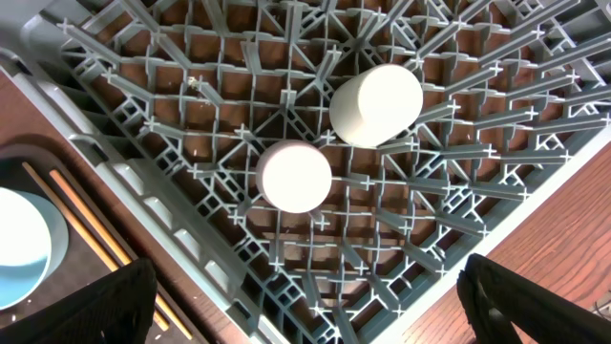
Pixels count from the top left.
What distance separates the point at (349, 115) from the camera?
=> That's 10.9 inches.
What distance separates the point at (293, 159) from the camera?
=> That's 9.8 inches.
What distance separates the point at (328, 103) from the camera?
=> That's 13.7 inches.
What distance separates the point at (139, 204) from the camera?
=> That's 10.0 inches.
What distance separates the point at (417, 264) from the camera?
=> That's 14.6 inches.
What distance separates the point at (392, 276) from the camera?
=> That's 14.2 inches.
